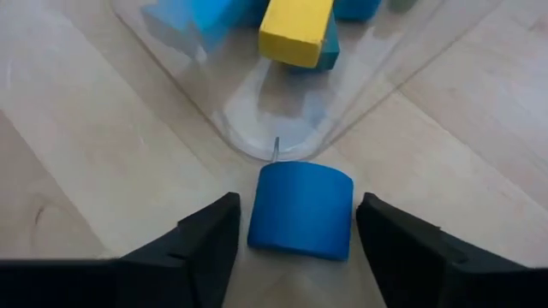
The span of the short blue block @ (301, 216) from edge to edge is 3.5 centimeters.
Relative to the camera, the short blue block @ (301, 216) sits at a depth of 9.0 centimeters.
